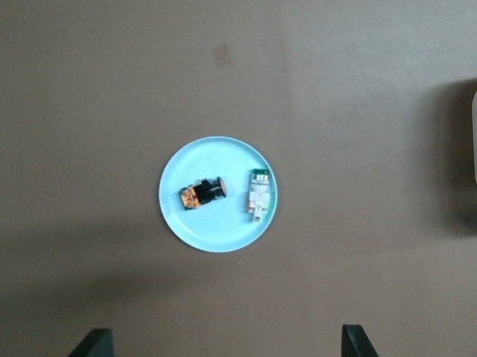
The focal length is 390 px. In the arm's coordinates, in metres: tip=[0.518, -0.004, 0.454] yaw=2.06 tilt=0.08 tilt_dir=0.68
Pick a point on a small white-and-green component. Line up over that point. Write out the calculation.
Small white-and-green component: pixel (257, 194)
Going straight down, the gripper lands at: (244, 180)
Error right in the image ~ 0.021 m
Error up in the image ~ -0.018 m
Image right, in the arm's axes = (cos(yaw), sin(yaw)) = (cos(2.06), sin(2.06)) = (-0.470, 0.883)
Image up, in the arm's axes = (-sin(yaw), cos(yaw)) = (-0.883, -0.470)
Move = error right * image right + error up * image up = 0.021 * (-0.470, 0.883) + (-0.018) * (-0.883, -0.470) = (0.006, 0.027) m
New position = tip + move = (0.518, -0.004) + (0.006, 0.027) = (0.524, 0.023) m
Distance to move = sqrt(0.006**2 + 0.027**2) = 0.028 m
Lined up already (within 0.02 m)? 0.028 >= 0.02, so no
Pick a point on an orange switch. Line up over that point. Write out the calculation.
Orange switch: pixel (203, 192)
Going straight down, the gripper lands at: (244, 180)
Error right in the image ~ -0.063 m
Error up in the image ~ -0.014 m
Image right, in the arm's axes = (cos(yaw), sin(yaw)) = (cos(2.06), sin(2.06)) = (-0.470, 0.883)
Image up, in the arm's axes = (-sin(yaw), cos(yaw)) = (-0.883, -0.470)
Move = error right * image right + error up * image up = -0.063 * (-0.470, 0.883) + (-0.014) * (-0.883, -0.470) = (0.042, -0.049) m
New position = tip + move = (0.518, -0.004) + (0.042, -0.049) = (0.560, -0.053) m
Distance to move = sqrt(0.042**2 + (-0.049)**2) = 0.065 m
Lined up already (within 0.02 m)? 0.065 >= 0.02, so no
